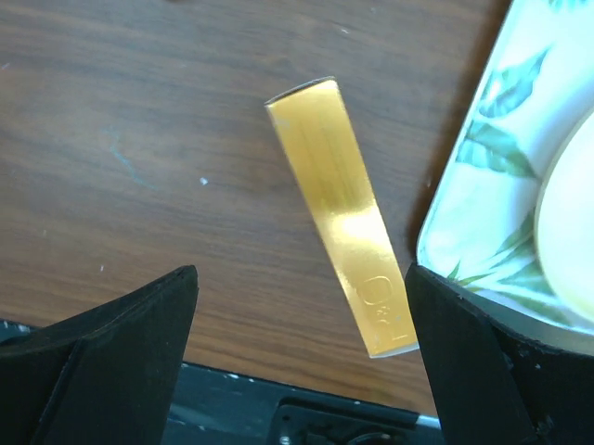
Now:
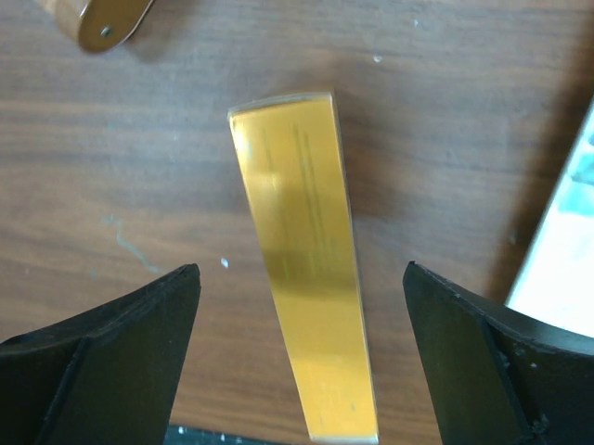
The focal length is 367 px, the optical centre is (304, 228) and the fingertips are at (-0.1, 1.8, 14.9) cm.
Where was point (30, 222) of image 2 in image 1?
[31, 123]
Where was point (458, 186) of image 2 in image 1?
[393, 136]
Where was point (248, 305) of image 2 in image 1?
[216, 223]
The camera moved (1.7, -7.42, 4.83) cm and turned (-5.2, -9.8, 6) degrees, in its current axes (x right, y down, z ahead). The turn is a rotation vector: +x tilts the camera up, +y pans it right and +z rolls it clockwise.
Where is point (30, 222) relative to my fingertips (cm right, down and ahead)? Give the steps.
Same point in image 1: (31, 123)
Lens distortion: small
Without the rotation = (31, 123) rotated by (5.2, 9.8, -6) degrees = (103, 123)
Shift in y = 123 − 222 = -99 px
Pixels from centre = 123 − 228 = -105 px
Depth = (focal length × move down − pixels from centre × move ahead) ÷ shift = (367 × (-7.42) − (-105) × 4.83) ÷ (-99) = (-2723.14 − (-507.15)) ÷ (-99) = -2215.99 ÷ (-99) = 22.4 cm
Right of the camera ≈ -17.1 cm
Down from the camera ≈ -0.4 cm
From the fingertips = (right, down, depth) − fingertips = (-17.1, -0.4, 22.4) − (-0.1, 1.8, 14.9) = (-17.0, -2.2, 7.5) cm
Between the fingers? no
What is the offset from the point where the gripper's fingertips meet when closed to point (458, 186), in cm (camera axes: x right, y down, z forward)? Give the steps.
Same point in image 1: (393, 136)
Lens distortion: small
Without the rotation = (393, 136) rotated by (5.2, 9.8, -6) degrees = (454, 80)
Shift in y = 80 − 186 = -106 px
Pixels from centre = 80 − 228 = -148 px
Depth = (focal length × move down − pixels from centre × move ahead) ÷ shift = (367 × (-7.42) − (-148) × 4.83) ÷ (-106) = (-2723.14 − (-714.84)) ÷ (-106) = -2008.3 ÷ (-106) = 18.9 cm
Right of the camera = (x − centre x) × depth ÷ focal length = (458 − 304) × 18.9 ÷ 367 = 7.9 cm
Down from the camera = (y − centre y) × depth ÷ focal length = (186 − 228) × 18.9 ÷ 367 = -2.2 cm
From the fingertips = (right, down, depth) − fingertips = (7.9, -2.2, 18.9) − (-0.1, 1.8, 14.9) = (8.0, -4.0, 4.0) cm
Between the fingers? no
